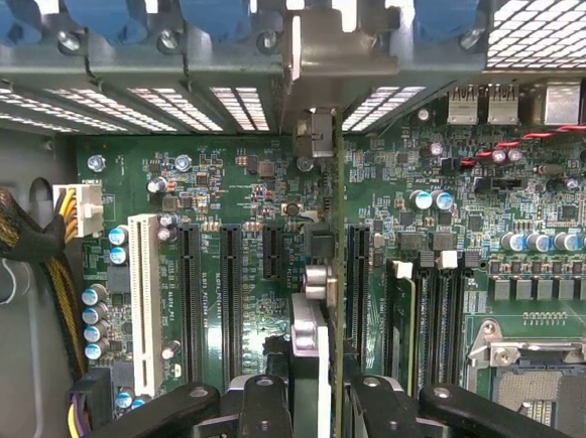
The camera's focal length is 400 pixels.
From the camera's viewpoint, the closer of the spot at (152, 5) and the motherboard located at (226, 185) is the spot at (152, 5).
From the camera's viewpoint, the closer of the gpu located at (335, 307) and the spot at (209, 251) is the gpu located at (335, 307).
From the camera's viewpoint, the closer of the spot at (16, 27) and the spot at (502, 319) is the spot at (16, 27).
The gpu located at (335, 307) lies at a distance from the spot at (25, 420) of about 14 centimetres.
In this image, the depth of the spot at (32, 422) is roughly 17 centimetres.
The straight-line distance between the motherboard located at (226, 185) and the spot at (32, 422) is 13 centimetres.
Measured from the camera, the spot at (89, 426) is 17 centimetres away.
